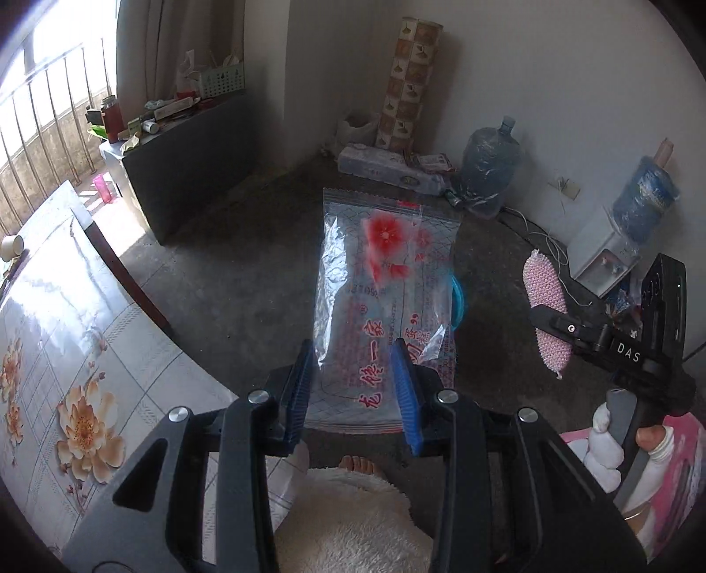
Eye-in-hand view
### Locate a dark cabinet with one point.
(190, 168)

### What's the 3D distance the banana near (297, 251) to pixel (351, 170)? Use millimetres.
Banana not found

